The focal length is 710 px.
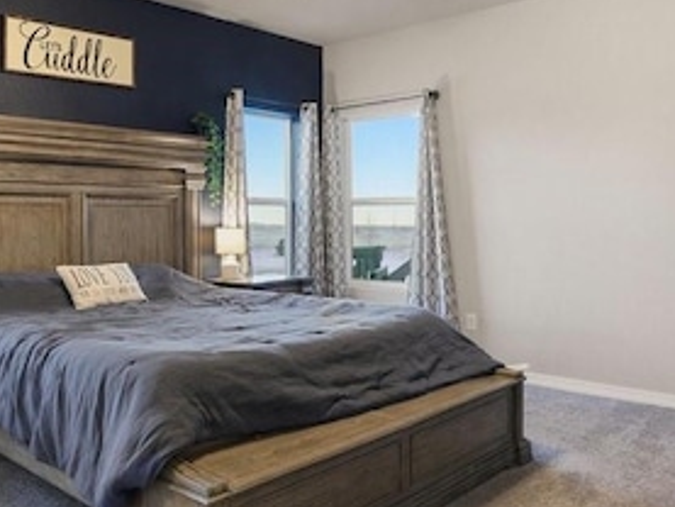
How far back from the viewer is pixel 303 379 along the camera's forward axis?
2.66 m

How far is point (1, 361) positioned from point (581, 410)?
3.41 metres

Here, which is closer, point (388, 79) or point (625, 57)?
point (625, 57)

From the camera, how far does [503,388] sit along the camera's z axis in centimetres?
346

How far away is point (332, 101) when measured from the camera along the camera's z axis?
6.31 m

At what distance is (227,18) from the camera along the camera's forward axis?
5409 millimetres

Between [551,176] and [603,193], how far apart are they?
1.18 feet

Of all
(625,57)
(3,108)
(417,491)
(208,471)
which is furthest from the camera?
(625,57)

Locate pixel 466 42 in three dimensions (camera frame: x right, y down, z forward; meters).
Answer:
(0.94, -1.61, 5.53)

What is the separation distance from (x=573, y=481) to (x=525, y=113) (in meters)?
2.78

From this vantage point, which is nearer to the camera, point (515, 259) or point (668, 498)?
point (668, 498)

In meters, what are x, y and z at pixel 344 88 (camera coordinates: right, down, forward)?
(0.03, -1.45, 6.24)

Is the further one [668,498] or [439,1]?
[439,1]

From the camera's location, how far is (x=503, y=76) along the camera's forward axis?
5.38 m

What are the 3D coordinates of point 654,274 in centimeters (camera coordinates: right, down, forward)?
(196, 12, 486)

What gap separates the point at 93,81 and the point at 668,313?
13.1 feet

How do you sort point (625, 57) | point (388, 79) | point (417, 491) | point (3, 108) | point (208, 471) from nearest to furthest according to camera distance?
point (208, 471)
point (417, 491)
point (3, 108)
point (625, 57)
point (388, 79)

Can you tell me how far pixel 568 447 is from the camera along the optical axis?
12.8 ft

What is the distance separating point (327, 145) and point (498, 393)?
11.0 feet

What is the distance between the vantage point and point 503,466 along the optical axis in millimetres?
3476

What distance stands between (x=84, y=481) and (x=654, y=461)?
9.08 feet

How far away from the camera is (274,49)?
590cm

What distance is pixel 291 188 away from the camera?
6239mm
